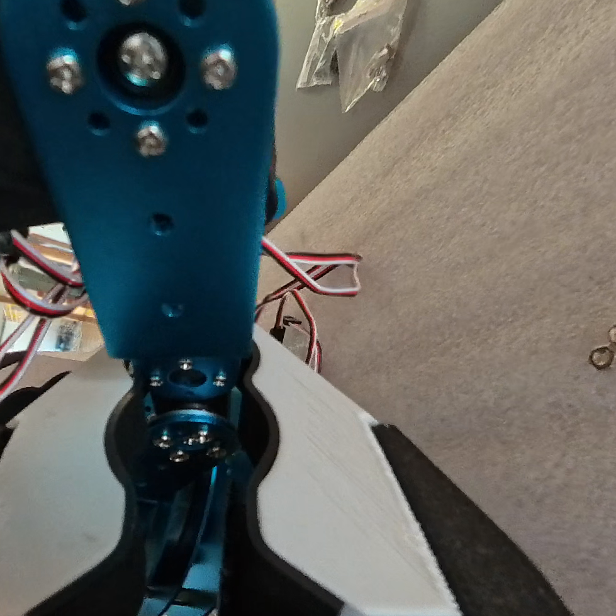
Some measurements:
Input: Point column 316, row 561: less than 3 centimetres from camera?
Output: no
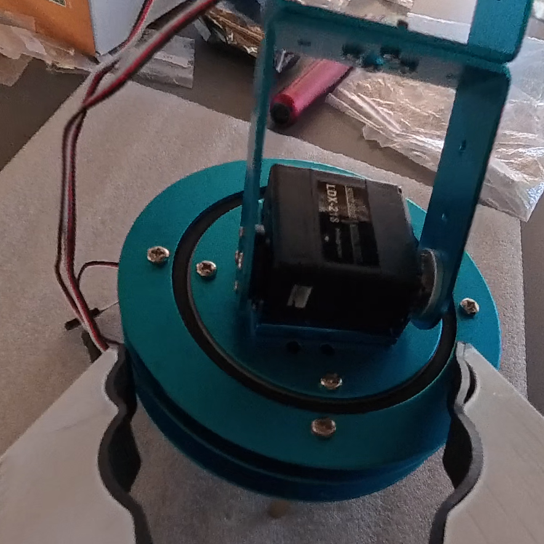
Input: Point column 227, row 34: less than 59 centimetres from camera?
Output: yes
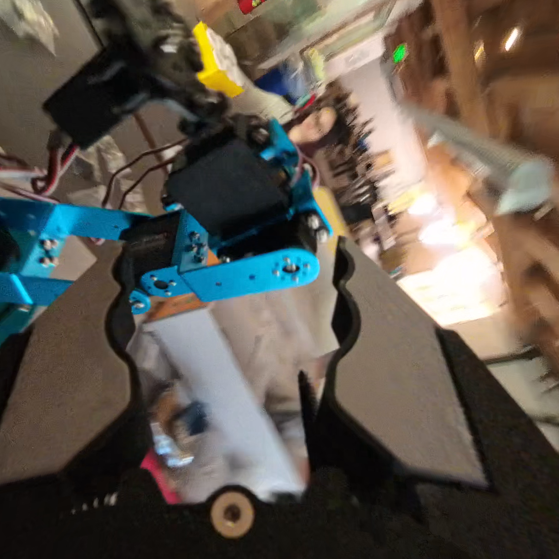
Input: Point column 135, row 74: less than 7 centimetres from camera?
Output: no
